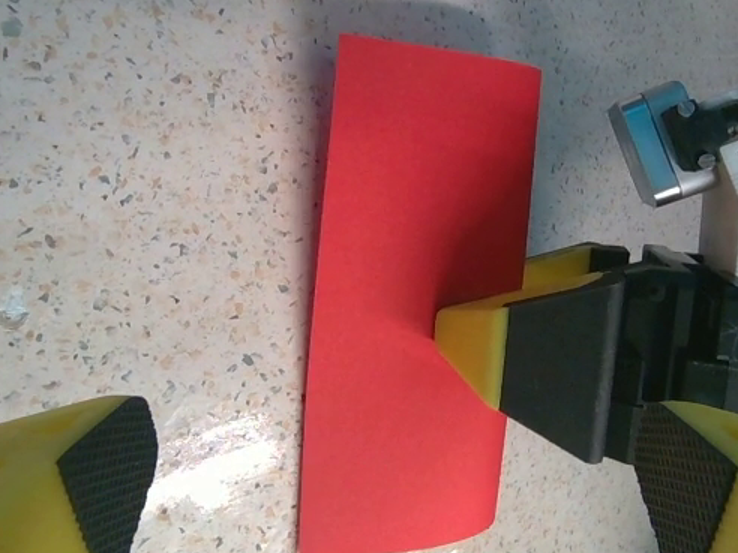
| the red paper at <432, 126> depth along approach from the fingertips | 14 cm |
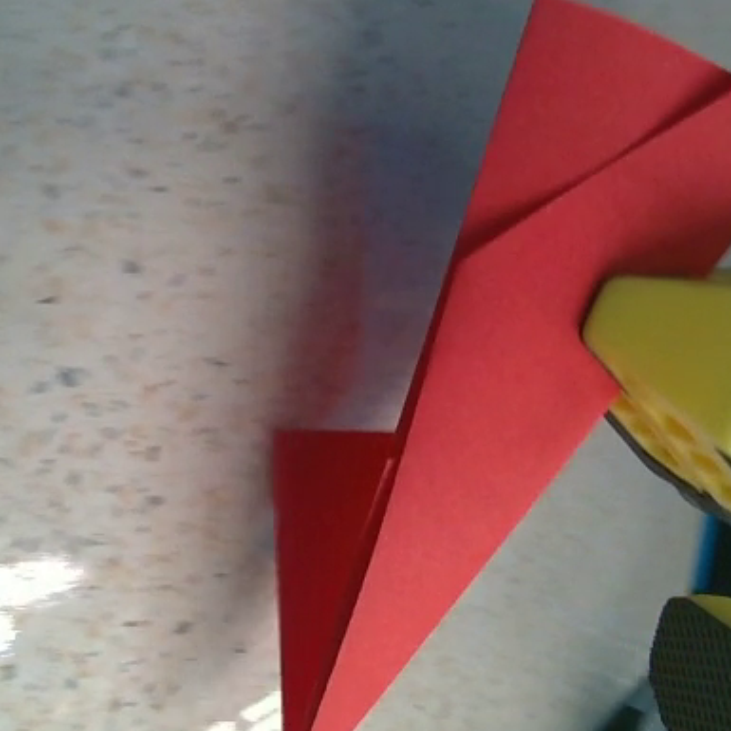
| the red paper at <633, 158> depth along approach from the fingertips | 9 cm |
